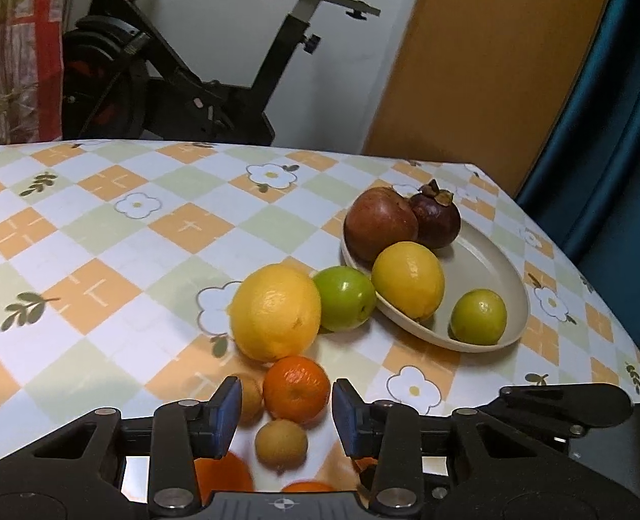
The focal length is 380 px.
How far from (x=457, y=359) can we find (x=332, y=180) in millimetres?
252

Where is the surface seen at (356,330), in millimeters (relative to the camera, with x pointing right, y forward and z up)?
(27, 273, -51)

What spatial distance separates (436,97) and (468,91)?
59 mm

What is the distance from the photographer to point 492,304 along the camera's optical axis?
0.876 feet

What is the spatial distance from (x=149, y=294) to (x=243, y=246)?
0.092 metres

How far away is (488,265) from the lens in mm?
374

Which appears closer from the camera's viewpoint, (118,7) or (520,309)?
(520,309)

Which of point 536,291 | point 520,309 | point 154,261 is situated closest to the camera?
point 154,261

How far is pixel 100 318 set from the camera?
0.707 feet

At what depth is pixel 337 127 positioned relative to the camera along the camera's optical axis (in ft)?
4.082

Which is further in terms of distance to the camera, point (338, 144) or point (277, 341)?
point (338, 144)

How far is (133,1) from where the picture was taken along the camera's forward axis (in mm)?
780

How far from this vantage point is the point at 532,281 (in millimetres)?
407

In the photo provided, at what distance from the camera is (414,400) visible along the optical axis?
0.240 metres

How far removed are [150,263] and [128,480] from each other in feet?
0.535

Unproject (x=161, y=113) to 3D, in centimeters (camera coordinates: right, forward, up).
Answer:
(-45.6, 99.9, 44.6)

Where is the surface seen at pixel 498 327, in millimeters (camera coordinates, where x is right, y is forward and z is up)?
(138, 265, -49)

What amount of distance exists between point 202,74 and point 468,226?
111.9 centimetres

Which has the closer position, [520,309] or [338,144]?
[520,309]

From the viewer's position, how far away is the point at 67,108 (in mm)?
933

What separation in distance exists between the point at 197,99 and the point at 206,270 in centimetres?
64.2

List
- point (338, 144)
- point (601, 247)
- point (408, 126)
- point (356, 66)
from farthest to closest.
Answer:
point (338, 144) > point (356, 66) > point (408, 126) > point (601, 247)

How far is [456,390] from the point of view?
255 mm
